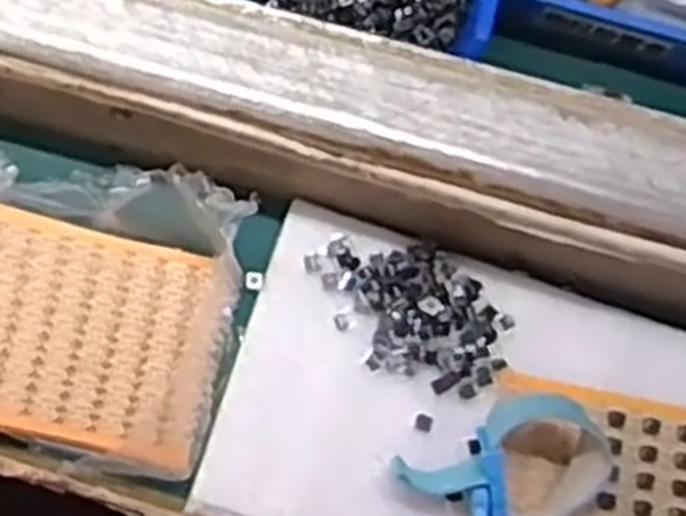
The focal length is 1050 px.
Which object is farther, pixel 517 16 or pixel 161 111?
pixel 517 16

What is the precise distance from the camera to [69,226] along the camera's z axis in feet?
1.415

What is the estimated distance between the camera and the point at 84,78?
403 millimetres

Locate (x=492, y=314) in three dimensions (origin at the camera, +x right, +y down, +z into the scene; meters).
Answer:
(0.060, 0.023, 0.455)

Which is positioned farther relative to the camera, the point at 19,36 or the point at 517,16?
the point at 517,16

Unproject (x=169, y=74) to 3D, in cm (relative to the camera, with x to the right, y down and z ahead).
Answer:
(-6.7, -7.2, 40.5)

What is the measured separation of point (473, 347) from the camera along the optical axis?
0.450 m

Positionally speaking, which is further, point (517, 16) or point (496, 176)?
point (517, 16)

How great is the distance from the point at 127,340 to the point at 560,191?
7.08 inches

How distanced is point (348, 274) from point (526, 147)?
8.8 centimetres

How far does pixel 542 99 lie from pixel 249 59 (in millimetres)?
115

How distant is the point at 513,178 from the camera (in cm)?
41.9

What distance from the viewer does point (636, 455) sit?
0.455 metres

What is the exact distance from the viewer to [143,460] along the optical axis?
0.419 meters

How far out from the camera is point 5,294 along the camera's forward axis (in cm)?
42.0

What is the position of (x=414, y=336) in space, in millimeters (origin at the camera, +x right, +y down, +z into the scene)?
(28, 32, 446)

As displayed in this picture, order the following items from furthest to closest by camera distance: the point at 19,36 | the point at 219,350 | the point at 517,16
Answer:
the point at 517,16
the point at 219,350
the point at 19,36

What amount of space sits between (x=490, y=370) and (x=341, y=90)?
13.2 centimetres

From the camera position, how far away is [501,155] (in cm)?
41.8

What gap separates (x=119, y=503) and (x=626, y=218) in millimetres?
223

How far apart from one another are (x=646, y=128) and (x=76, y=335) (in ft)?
0.780

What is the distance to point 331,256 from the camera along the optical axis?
0.448 metres

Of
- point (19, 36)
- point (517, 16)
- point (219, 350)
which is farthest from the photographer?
point (517, 16)
